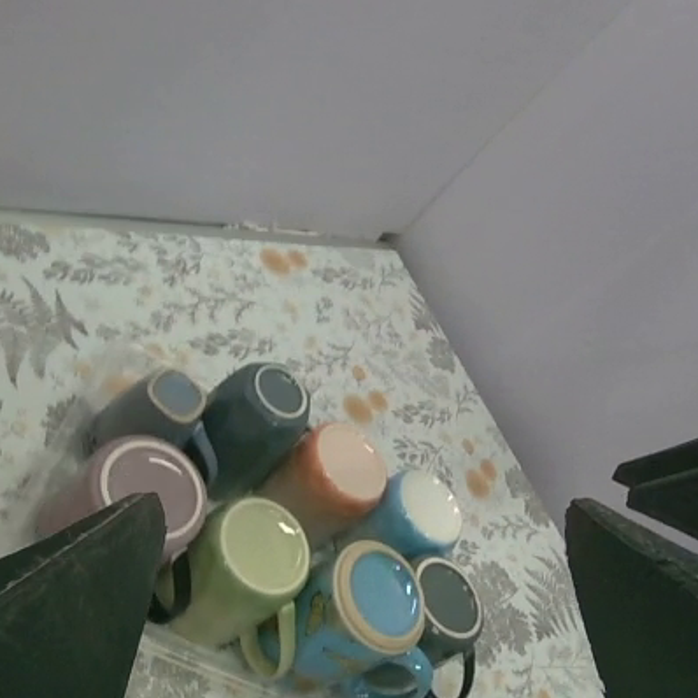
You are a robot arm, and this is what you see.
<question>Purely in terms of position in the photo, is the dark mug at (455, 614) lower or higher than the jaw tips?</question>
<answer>In the photo, the dark mug at (455, 614) appears lower than the jaw tips.</answer>
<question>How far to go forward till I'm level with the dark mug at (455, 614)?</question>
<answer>15.7 centimetres or so.</answer>
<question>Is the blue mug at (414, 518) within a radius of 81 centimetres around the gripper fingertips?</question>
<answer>yes</answer>
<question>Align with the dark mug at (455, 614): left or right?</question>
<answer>I'd say right.</answer>
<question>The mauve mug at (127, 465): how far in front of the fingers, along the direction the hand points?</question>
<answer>18.0 centimetres.</answer>
